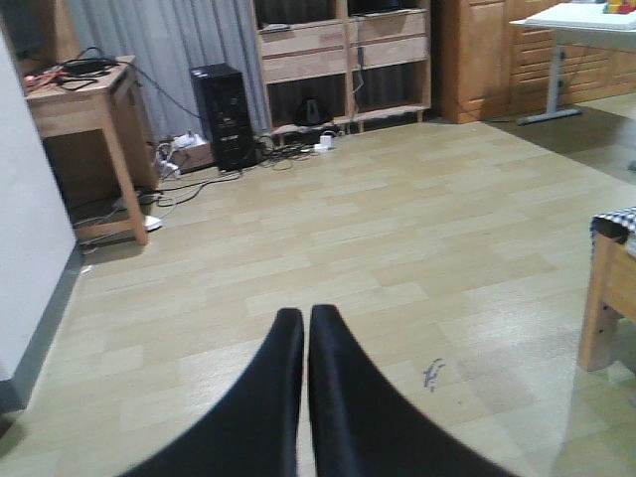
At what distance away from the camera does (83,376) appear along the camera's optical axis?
1.513 metres

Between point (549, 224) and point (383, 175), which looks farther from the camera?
point (383, 175)

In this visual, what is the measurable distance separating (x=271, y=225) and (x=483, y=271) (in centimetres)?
99.0

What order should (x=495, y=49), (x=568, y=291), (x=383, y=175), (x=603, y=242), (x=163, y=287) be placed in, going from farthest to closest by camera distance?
(x=495, y=49) → (x=383, y=175) → (x=163, y=287) → (x=568, y=291) → (x=603, y=242)

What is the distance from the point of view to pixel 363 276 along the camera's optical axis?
1838 mm

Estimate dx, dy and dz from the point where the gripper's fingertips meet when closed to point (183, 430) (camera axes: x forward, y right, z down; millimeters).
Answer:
(1160, -319, 514)

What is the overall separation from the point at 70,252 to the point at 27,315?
1.804ft

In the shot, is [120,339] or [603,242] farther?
[120,339]

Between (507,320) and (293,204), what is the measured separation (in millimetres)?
1281

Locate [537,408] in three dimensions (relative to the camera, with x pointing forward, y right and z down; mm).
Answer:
(1216, 561, 462)

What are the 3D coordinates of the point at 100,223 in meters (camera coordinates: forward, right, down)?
(2.570, -1.070, 0.018)

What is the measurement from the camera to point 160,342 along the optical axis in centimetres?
161.9

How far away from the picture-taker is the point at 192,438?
0.220 feet

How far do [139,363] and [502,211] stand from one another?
1.602m

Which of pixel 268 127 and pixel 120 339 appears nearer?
pixel 120 339

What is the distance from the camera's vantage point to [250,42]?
3.512m

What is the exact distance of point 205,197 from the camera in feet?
9.028

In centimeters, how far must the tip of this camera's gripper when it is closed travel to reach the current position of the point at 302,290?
169.4

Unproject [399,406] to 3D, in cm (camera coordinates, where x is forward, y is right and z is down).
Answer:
(7.7, 1.4, 2.9)

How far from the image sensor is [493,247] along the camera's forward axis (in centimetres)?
191.0

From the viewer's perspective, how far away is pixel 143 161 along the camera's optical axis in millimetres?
2888

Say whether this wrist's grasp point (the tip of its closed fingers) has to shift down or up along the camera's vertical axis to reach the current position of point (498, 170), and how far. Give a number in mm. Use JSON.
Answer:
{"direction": "up", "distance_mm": 290}

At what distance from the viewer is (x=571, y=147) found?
280.6 cm

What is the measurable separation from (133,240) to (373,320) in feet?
4.259

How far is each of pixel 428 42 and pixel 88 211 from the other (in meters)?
2.419

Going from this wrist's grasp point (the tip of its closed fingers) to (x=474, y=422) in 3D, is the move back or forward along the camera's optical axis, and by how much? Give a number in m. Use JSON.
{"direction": "forward", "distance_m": 1.083}

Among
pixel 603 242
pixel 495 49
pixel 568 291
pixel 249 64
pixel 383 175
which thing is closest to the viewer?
pixel 603 242
